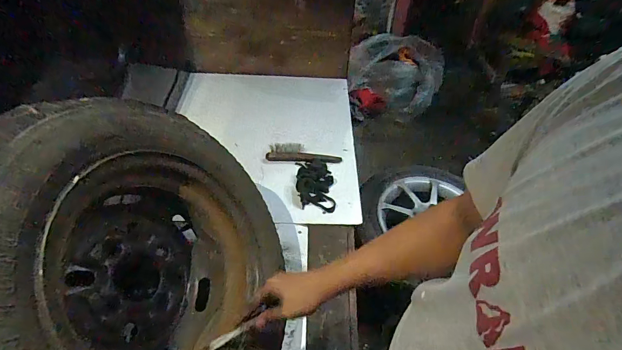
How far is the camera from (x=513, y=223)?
23.2cm

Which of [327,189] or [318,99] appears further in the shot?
[318,99]

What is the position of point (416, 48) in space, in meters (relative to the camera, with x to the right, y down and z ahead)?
(0.572, -0.685, 1.918)

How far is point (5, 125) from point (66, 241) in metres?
0.17

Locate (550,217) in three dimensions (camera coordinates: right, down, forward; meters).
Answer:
(0.143, 0.026, 0.206)

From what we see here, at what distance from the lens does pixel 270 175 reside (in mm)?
930

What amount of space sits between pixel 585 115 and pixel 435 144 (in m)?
1.96

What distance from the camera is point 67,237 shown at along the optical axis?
469 mm

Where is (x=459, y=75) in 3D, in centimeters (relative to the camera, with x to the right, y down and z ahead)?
(73.4, -49.2, 173.7)

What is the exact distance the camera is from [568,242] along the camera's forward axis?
0.19 metres

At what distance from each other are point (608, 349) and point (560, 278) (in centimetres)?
3.9

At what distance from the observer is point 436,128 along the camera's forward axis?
6.646 feet

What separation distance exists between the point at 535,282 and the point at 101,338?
52.1 centimetres

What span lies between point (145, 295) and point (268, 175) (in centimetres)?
45.3

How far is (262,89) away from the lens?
1140mm

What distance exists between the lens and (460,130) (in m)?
2.01

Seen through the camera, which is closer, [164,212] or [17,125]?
[17,125]

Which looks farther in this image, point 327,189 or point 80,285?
point 327,189

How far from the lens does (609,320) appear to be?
160 millimetres

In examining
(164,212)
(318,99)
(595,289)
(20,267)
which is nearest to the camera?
(595,289)

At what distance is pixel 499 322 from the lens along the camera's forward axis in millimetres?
220

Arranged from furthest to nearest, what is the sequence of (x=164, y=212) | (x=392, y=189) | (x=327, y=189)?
1. (x=392, y=189)
2. (x=327, y=189)
3. (x=164, y=212)

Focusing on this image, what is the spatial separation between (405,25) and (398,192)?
3.652 ft
